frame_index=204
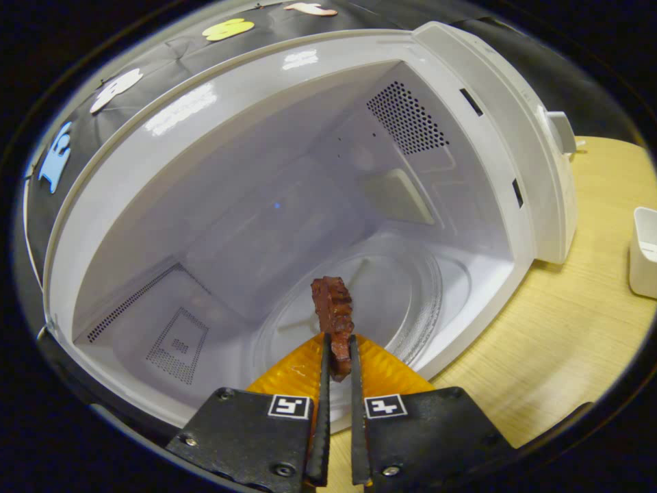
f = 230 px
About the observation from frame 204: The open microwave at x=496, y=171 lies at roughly 10.1 cm from the camera.
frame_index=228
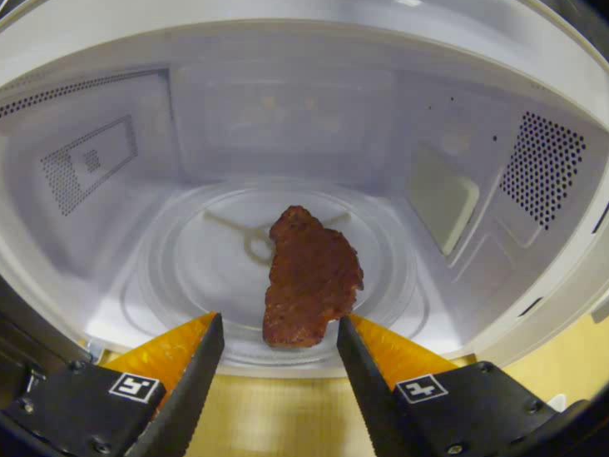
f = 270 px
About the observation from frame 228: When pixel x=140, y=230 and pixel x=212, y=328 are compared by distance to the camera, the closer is pixel x=212, y=328.
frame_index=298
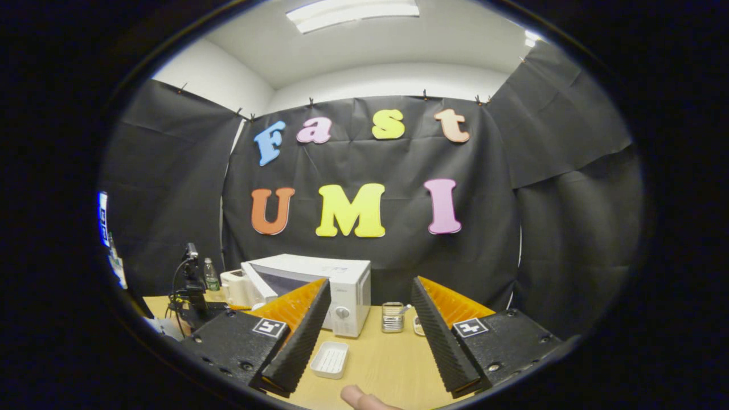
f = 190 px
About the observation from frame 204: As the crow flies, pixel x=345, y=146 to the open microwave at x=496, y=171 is 14.9 cm.
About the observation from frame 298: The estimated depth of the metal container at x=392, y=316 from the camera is 55.7 cm.
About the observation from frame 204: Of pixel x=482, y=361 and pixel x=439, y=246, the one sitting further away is pixel x=439, y=246.
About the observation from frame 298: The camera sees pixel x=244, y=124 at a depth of 106.0 cm.
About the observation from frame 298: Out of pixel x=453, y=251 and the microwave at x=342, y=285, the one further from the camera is pixel x=453, y=251.
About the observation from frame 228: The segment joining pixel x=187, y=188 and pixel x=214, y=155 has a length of 6.2 cm.
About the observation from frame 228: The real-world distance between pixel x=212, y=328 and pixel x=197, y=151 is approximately 27.1 cm.
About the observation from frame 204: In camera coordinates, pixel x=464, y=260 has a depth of 17.3 cm.
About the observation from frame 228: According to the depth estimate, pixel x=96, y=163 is 16.6 cm from the camera.
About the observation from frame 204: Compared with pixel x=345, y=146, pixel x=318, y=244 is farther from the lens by 15.6 cm.
